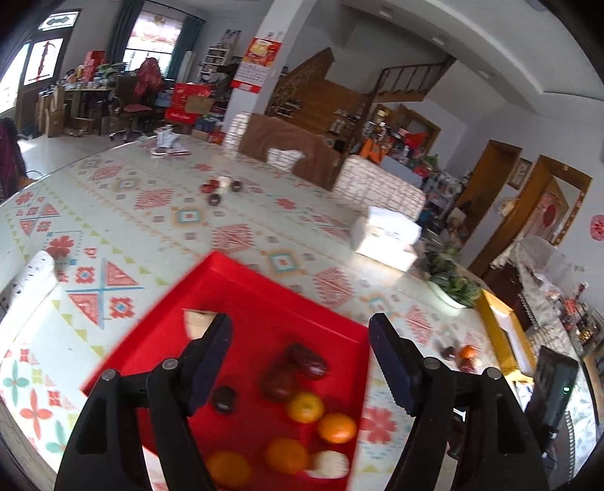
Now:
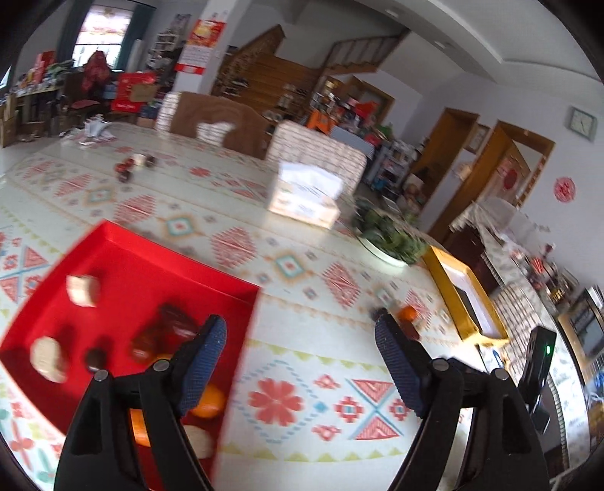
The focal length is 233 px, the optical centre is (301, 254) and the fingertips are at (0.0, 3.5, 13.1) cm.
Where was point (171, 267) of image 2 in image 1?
[289, 305]
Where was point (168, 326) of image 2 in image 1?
[305, 367]
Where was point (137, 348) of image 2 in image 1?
[278, 387]
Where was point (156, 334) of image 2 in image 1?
[294, 373]
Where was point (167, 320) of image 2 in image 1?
[302, 360]
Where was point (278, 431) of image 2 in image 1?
[380, 449]
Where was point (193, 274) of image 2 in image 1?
[309, 314]
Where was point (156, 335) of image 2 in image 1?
[294, 374]
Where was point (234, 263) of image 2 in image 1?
[337, 303]
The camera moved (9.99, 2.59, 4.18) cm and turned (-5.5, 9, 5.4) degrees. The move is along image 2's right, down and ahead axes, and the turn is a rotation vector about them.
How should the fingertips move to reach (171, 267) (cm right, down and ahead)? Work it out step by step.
Same point in image 1: (289, 305)
Lens distortion: too large to triangulate
Depth by eye ≈ 25.1 cm
Right of the camera ≈ -15.7 cm
Down from the camera ≈ 1.5 cm
Offset = (right, down, depth) - fingertips = (-15.7, 1.5, 25.1) - (0.0, 3.5, 13.1) = (-15.7, -2.0, 12.0) cm
Is that point where the fingertips would close? no
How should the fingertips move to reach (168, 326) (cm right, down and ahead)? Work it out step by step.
Same point in image 1: (305, 367)
Lens distortion: too large to triangulate
Depth by eye ≈ 18.3 cm
Right of the camera ≈ -12.4 cm
Down from the camera ≈ 6.7 cm
Offset = (right, down, depth) - fingertips = (-12.4, 6.7, 18.3) - (0.0, 3.5, 13.1) = (-12.4, 3.2, 5.2) cm
Is that point where the fingertips would close? no
